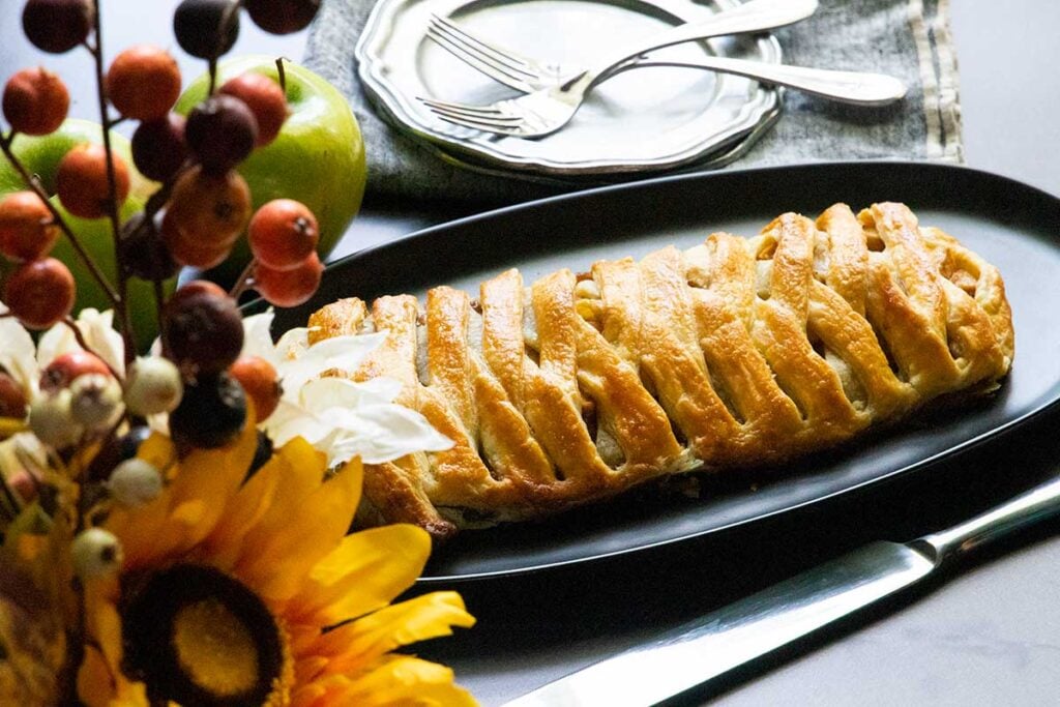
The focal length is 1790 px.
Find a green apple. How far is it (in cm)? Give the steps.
Position in the image: (299, 152)
Opposite edges: (269, 57), (326, 255)
Span in pixels = √((326 − 269)² + (255 − 57)²) = 206 px
Real span ≈ 8.5 cm
Distance from the camera = focal length × real span / span in pixels = 1790 × 8.5 / 206 = 73.9 cm
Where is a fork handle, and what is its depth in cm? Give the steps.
Position in the image: (801, 80)
Opposite edges: (621, 67), (906, 90)
Span in pixels = √((906 − 621)² + (90 − 67)²) = 286 px
Real span ≈ 14.0 cm
Distance from the camera = focal length × real span / span in pixels = 1790 × 14.0 / 286 = 87.6 cm
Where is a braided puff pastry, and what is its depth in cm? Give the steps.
Position in the image: (675, 362)
Opposite edges: (367, 469), (1004, 294)
Span in pixels = √((1004 − 367)² + (469 − 294)²) = 661 px
Real span ≈ 25.7 cm
Distance from the camera = focal length × real span / span in pixels = 1790 × 25.7 / 661 = 69.6 cm
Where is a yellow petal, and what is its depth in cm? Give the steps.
Position in the image: (393, 629)
Opposite edges: (321, 653), (464, 605)
Span in pixels = √((464 − 321)² + (653 − 605)²) = 151 px
Real span ≈ 4.4 cm
Distance from the camera = focal length × real span / span in pixels = 1790 × 4.4 / 151 = 52.2 cm
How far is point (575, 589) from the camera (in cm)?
66.0
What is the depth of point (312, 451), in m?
0.505
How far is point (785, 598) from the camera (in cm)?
64.7
